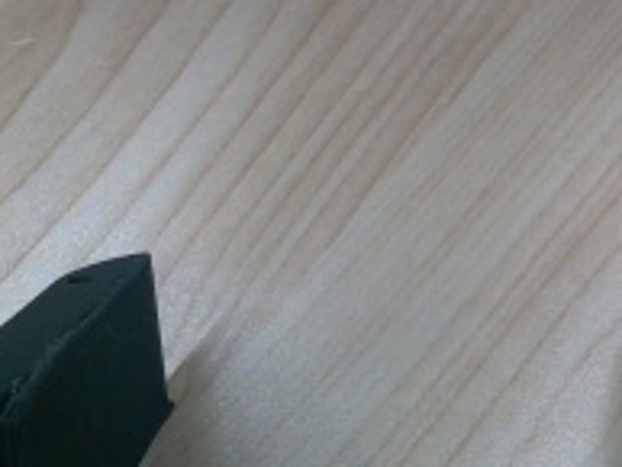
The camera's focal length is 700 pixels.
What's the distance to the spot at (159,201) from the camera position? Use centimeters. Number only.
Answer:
12
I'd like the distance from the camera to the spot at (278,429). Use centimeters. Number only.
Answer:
10
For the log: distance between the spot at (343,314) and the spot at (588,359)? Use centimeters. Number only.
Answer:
4
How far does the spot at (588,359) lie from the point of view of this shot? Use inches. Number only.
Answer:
4
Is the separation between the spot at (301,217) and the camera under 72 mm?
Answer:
No
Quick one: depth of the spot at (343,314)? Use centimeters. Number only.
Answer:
11
